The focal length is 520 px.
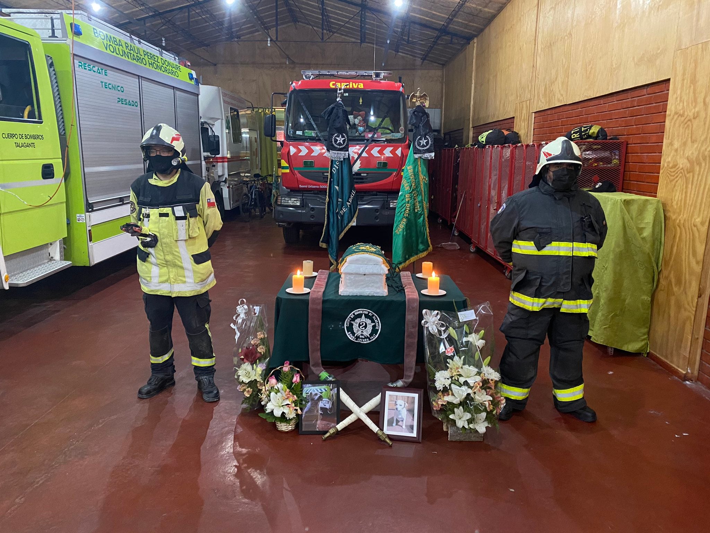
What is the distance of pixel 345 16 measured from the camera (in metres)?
15.8

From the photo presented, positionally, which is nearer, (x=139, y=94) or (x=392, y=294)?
(x=392, y=294)

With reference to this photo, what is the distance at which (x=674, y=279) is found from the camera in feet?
13.5

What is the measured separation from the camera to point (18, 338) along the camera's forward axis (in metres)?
4.68

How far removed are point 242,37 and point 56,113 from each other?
14526 millimetres

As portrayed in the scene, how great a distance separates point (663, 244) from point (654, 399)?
1328 millimetres

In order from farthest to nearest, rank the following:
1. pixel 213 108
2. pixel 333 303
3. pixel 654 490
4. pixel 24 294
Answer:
pixel 213 108 > pixel 24 294 > pixel 333 303 > pixel 654 490

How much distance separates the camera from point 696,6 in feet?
12.8

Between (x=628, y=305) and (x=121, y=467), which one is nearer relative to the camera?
(x=121, y=467)

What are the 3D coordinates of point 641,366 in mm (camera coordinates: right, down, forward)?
(2332, 813, 4230)

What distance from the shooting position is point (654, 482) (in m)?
2.74

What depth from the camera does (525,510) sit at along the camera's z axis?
2.51 meters

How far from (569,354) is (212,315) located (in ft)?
11.7

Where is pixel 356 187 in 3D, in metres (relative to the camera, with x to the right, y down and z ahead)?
(0.02, -1.26, 8.37)

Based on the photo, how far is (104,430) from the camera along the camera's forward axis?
3207 millimetres

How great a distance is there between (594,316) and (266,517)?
3.37 meters

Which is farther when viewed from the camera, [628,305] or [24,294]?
[24,294]

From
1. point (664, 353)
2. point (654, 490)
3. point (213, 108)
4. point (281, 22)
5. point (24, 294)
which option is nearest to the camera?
point (654, 490)

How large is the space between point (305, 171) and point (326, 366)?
187 inches

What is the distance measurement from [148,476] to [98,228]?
396 cm

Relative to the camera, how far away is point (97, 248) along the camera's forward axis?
5895 millimetres

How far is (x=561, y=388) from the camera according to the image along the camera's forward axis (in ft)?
11.0

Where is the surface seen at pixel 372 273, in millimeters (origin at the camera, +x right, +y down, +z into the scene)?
(118, 49, 3434)
